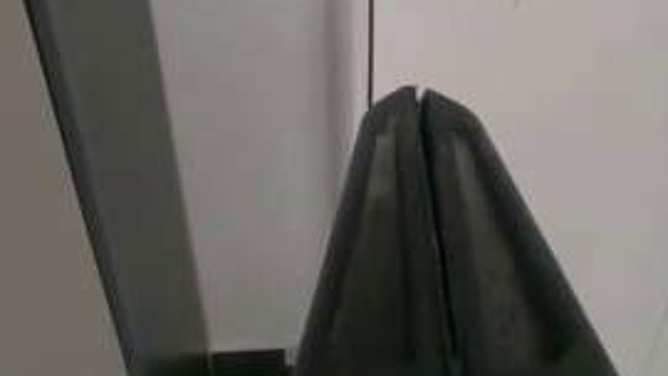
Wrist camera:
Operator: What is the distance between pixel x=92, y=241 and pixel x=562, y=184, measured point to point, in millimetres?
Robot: 271 millimetres.
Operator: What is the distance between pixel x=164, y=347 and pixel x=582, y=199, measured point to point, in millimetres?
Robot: 333 millimetres.
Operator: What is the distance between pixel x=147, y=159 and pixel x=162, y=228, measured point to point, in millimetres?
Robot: 67 millimetres.
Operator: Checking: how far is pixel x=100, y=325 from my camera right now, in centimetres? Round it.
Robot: 51 centimetres.
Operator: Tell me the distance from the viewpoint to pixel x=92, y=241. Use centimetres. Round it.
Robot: 47 centimetres.
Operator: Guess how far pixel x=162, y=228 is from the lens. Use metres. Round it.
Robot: 0.62 metres.
